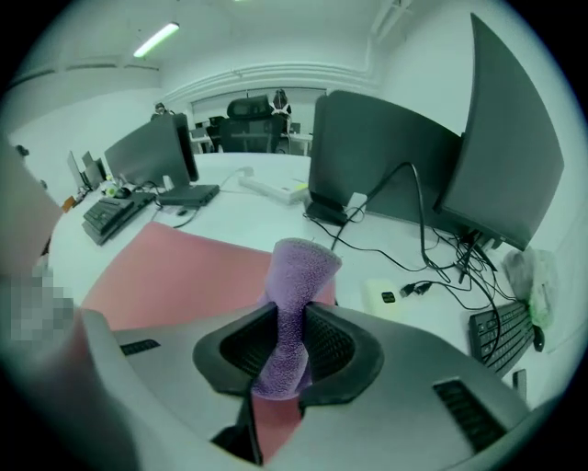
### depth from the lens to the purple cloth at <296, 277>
0.098 m

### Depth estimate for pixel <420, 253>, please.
0.238 m

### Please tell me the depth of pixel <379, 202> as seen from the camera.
0.295 m

